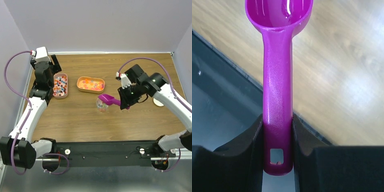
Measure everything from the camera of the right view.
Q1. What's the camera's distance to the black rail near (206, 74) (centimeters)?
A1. 41.9 cm

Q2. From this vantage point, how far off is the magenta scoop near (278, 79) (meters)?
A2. 0.121 m

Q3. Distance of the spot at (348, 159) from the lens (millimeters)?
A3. 32 mm

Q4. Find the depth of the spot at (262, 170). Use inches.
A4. 4.4 in

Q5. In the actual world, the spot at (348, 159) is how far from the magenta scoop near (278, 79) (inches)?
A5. 3.7 in

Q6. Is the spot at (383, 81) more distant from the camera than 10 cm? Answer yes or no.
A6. yes

